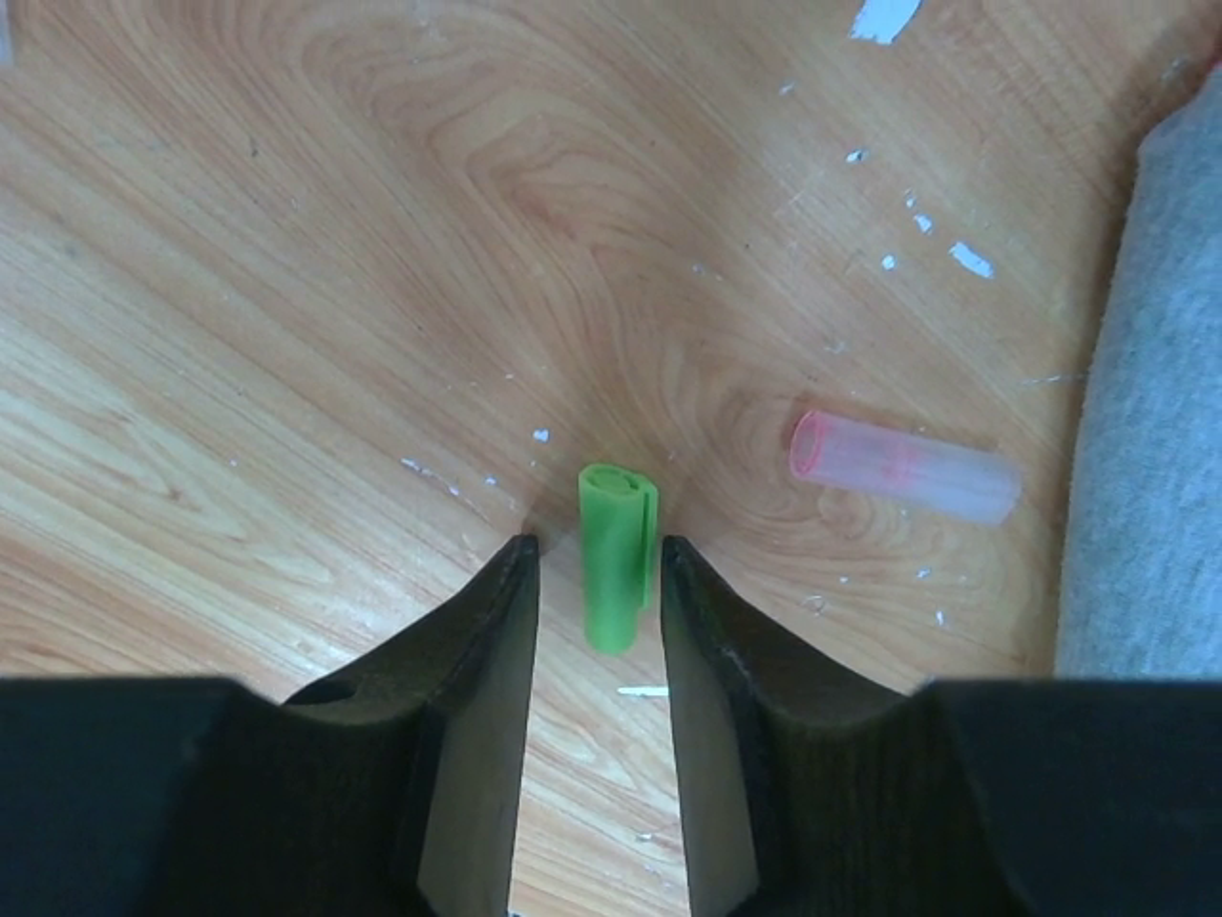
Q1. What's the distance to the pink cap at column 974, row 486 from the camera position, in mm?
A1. Around 129 mm.

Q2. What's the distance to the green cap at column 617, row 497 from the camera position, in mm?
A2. Around 137 mm.

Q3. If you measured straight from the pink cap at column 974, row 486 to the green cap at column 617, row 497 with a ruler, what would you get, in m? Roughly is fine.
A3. They're about 0.06 m apart.

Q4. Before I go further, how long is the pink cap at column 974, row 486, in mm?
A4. About 40 mm.

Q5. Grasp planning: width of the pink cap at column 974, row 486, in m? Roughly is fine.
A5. Somewhere near 0.01 m.

